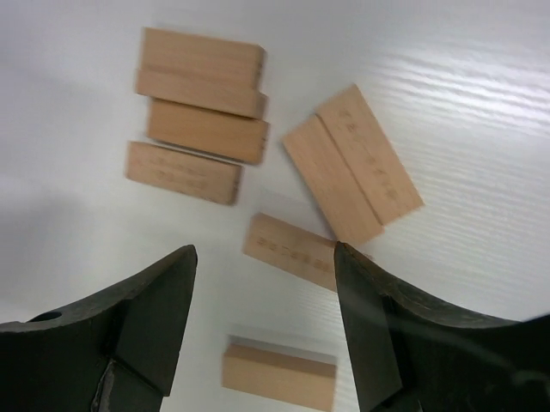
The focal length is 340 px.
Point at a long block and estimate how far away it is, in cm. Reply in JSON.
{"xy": [229, 136], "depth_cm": 19.9}
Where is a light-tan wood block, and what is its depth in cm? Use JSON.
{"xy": [271, 375], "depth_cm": 21.8}
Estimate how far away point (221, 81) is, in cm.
19.1
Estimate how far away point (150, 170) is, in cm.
21.6
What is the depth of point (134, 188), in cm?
23.6
